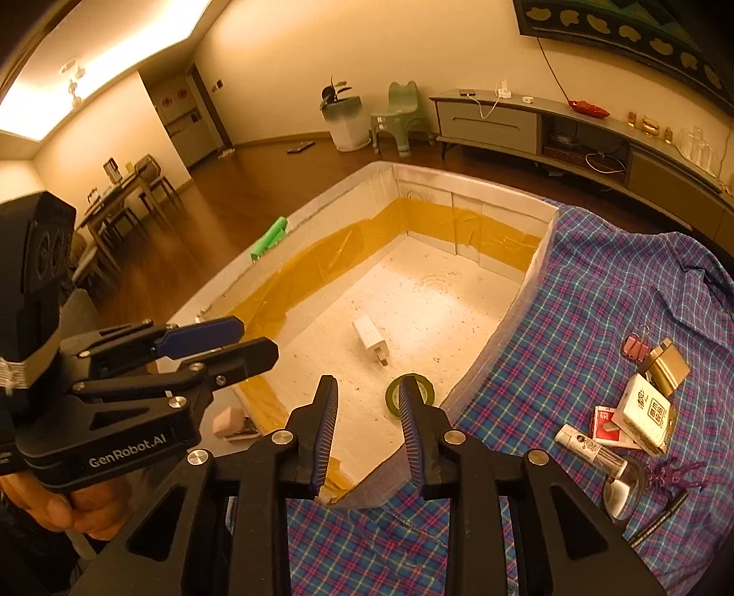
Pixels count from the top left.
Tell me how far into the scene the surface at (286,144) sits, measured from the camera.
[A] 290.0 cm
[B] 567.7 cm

[A] 290.0 cm

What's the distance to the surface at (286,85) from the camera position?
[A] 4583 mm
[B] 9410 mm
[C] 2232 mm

[C] 2232 mm

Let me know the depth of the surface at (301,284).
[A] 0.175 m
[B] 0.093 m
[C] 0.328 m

[C] 0.328 m

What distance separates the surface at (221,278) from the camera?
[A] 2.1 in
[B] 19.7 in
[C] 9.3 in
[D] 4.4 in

[B] 19.7 in

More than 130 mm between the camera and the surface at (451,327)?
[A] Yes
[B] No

[A] Yes

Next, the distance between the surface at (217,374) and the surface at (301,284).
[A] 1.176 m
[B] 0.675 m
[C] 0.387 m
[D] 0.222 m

[D] 0.222 m

